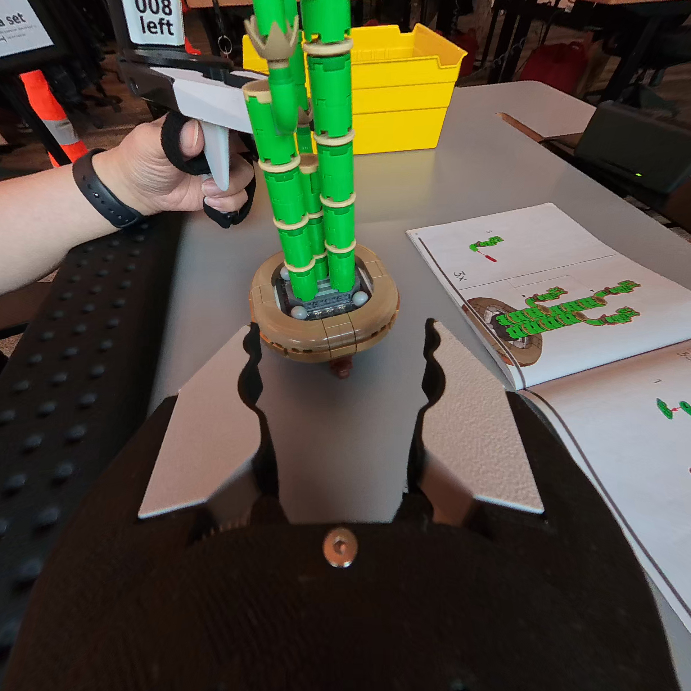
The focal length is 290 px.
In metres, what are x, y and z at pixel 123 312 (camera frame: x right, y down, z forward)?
(-0.170, -0.025, 0.223)

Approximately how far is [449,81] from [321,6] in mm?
380

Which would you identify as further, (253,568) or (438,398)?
(438,398)

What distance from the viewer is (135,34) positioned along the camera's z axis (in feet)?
0.669

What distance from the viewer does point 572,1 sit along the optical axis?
1.785 meters

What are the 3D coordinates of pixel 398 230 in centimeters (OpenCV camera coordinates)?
(5.7, -12.3, 31.2)

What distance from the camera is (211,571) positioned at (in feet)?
0.155

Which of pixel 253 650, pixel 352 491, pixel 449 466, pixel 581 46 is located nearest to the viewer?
pixel 253 650

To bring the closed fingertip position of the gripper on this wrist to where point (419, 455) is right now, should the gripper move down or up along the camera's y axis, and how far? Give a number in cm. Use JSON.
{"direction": "down", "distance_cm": 4.1}

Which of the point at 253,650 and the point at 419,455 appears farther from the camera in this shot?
the point at 419,455

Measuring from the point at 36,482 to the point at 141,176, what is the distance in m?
0.240

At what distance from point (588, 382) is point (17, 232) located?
477mm

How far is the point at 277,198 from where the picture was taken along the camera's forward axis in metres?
0.126

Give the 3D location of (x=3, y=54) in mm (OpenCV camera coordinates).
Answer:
(-580, -493, 491)

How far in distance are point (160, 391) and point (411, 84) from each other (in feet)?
1.448

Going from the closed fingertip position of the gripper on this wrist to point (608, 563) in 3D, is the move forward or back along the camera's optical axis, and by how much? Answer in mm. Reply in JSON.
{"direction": "back", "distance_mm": 102}

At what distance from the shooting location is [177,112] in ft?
0.598

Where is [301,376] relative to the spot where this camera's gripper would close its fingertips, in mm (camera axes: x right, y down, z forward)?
(-30, 36, 57)

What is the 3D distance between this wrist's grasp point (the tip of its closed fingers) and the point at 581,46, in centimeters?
378.8

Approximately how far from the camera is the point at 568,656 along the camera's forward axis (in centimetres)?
3.9

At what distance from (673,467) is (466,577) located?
209mm

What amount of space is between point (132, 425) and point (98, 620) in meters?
0.165

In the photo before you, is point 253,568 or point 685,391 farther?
point 685,391

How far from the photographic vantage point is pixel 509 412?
0.082 metres

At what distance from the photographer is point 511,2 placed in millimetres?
1979

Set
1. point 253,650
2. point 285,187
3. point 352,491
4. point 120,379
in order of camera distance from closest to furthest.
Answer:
point 253,650
point 285,187
point 352,491
point 120,379

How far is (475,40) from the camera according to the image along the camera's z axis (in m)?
2.826
